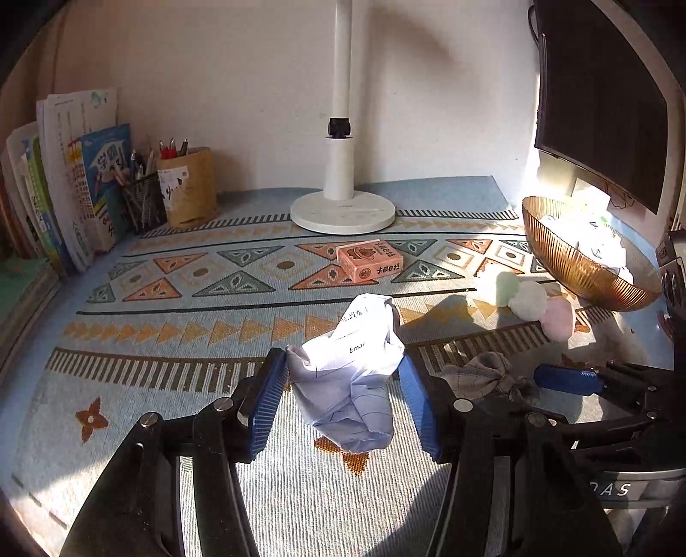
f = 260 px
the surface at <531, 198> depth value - 32 cm
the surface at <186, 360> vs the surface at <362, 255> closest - The surface at <186, 360>
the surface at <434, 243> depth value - 33 cm
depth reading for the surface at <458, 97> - 37 cm
